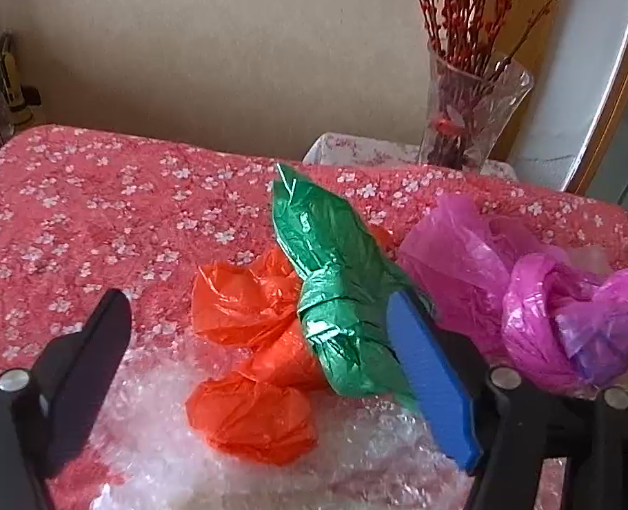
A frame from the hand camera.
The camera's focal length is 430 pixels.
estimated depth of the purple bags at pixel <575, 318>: 6.6in.
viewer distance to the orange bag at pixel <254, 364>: 7.1in.
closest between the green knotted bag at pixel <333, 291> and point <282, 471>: Point <282, 471>.
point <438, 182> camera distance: 11.8in.
